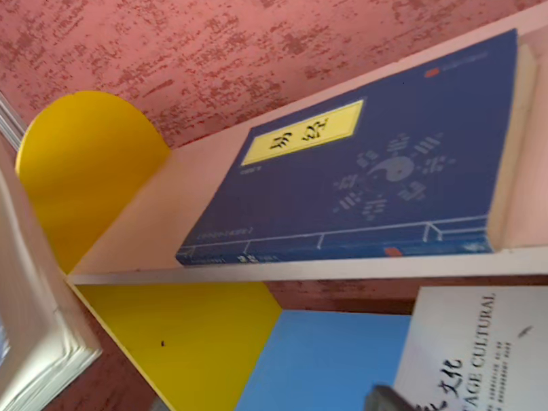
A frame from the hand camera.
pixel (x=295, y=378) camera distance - 58 cm
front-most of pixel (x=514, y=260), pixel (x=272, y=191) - pixel (x=514, y=260)
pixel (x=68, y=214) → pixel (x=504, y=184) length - 37 cm
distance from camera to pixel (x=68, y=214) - 44 cm
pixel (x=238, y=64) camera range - 54 cm
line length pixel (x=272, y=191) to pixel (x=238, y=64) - 28 cm
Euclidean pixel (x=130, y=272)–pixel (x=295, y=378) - 28 cm
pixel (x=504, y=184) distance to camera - 22 cm
